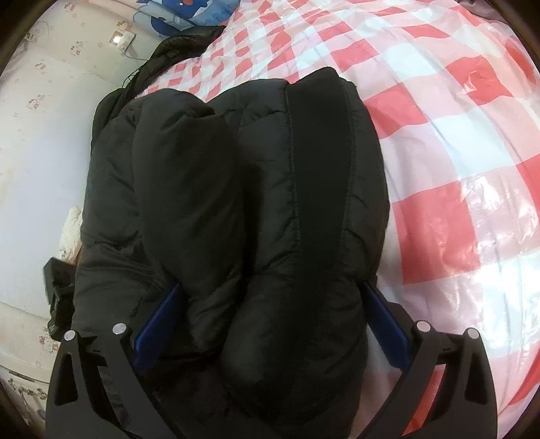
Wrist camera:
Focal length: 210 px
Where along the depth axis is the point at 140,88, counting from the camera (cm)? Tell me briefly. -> It's roughly 61.3 centimeters from the lens.
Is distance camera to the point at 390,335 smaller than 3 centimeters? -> no
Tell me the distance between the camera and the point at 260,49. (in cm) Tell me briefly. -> The point at 260,49 sits about 36.4 centimeters away.
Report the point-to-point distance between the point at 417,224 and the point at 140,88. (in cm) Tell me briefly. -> I'd say 99.0 centimeters.
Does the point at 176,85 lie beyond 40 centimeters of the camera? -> yes
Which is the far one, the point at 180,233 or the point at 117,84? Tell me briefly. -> The point at 117,84 is deeper.
